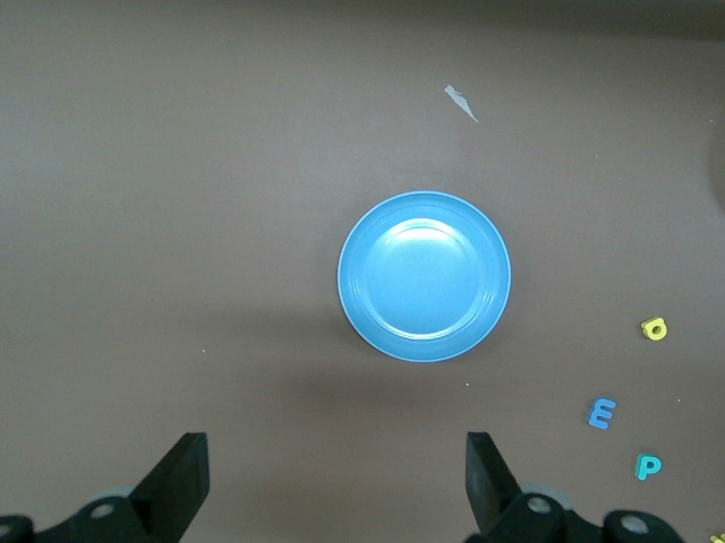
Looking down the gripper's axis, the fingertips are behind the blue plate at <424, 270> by 36.1 cm.
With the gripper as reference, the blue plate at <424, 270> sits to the right.
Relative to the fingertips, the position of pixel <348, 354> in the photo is higher.
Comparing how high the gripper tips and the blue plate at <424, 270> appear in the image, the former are lower.
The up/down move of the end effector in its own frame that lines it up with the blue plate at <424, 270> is 3.7 cm up.
